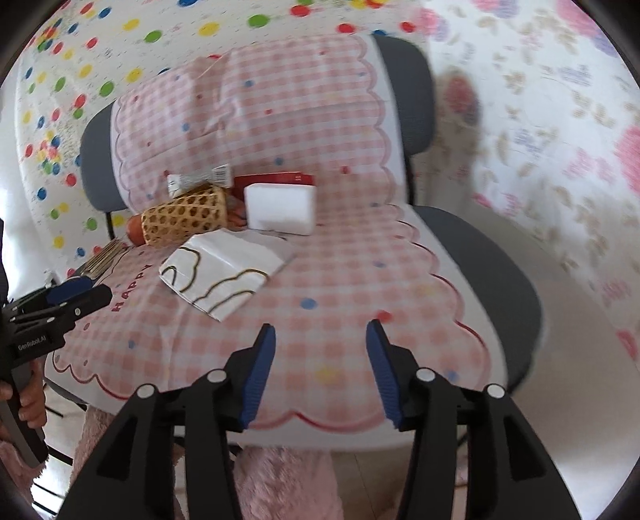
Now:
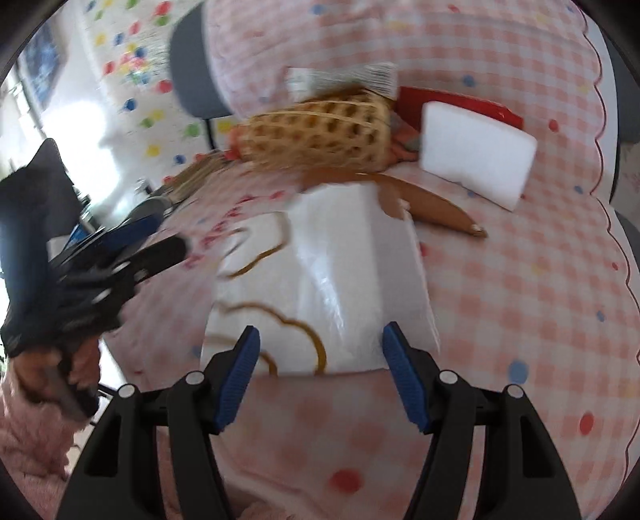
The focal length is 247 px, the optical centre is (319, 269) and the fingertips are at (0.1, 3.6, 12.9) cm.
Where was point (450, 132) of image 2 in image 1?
[262, 200]
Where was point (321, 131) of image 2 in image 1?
[187, 215]
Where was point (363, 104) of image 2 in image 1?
[210, 195]
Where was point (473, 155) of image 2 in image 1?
[276, 210]
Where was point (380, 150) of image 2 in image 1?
[222, 222]
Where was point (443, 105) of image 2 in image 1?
[257, 184]
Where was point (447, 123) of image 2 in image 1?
[259, 195]
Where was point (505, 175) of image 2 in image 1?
[297, 215]
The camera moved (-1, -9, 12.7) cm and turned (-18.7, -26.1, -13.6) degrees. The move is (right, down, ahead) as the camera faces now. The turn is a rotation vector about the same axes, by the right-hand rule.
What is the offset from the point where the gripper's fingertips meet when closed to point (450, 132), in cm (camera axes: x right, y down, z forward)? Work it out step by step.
In image 1: (262, 200)
Lens distortion: too large to triangulate
Depth by eye ≈ 16.3 cm
Right of the camera ≈ 11.1 cm
Down from the camera ≈ -11.6 cm
From the fingertips = (right, down, depth) - fingertips = (11.1, -11.6, 16.3) - (0.1, 3.6, 12.9) = (11.0, -15.2, 3.4) cm
Is that point where the fingertips would close? no
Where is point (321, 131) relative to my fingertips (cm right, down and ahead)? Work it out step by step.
In image 1: (187, 215)
Lens distortion: too large to triangulate
Depth by eye ≈ 19.3 cm
Right of the camera ≈ 0.2 cm
Down from the camera ≈ -12.2 cm
From the fingertips = (right, down, depth) - fingertips = (0.2, -12.2, 19.3) - (0.1, 3.6, 12.9) = (0.1, -15.8, 6.4) cm
Is that point where the fingertips would close? no
